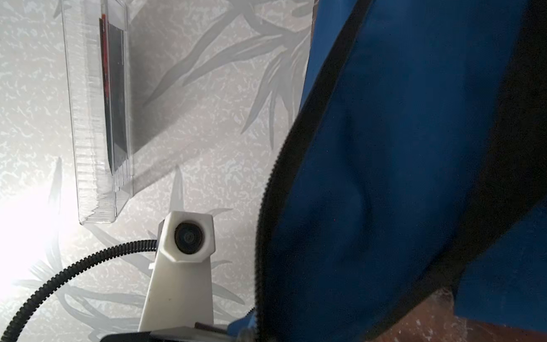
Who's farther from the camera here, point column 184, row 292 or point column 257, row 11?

point column 257, row 11

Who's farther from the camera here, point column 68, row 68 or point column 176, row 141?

point column 176, row 141

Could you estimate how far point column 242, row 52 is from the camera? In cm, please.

55.1

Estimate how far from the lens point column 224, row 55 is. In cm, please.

54.6

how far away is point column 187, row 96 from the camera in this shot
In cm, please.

55.3

